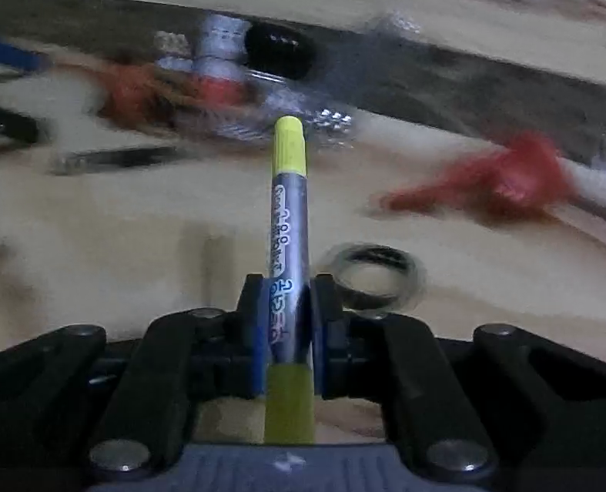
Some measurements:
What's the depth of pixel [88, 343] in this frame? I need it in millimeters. 87
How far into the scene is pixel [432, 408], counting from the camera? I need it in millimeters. 70
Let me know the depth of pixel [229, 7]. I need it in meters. 0.470
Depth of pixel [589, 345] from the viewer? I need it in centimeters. 21.3
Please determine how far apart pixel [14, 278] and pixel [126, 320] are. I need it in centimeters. 7.0
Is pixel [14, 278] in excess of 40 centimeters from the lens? No.
